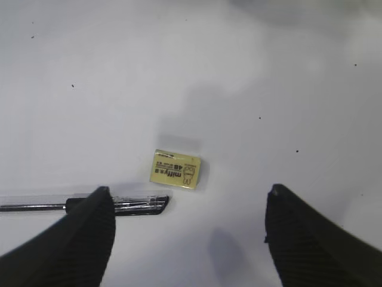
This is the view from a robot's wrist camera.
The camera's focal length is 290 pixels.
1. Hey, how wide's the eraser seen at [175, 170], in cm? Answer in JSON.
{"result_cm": 2.2}
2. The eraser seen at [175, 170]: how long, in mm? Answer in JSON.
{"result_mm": 33}
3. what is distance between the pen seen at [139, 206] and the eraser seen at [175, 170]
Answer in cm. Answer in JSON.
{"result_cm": 3.5}
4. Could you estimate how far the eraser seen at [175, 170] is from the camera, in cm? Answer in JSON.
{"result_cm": 19.9}
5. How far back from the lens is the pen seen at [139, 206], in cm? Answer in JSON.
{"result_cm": 20.1}
